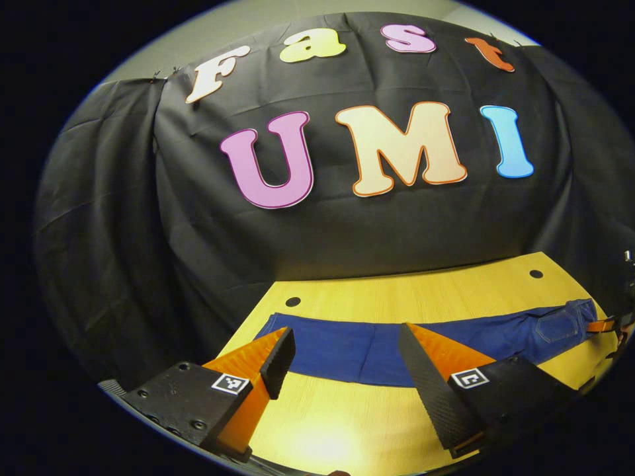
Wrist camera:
the surface at [249, 145] depth (from camera) ... 58.0 centimeters
camera range to the surface at [448, 228] ... 54.8 centimeters
camera depth of the surface at [353, 235] ... 63.1 centimeters
the surface at [184, 246] observed depth ... 80.1 centimeters
the surface at [184, 246]–the surface at [353, 235] distance ... 72.1 centimeters
the surface at [467, 289] camera distance ... 49.1 centimeters
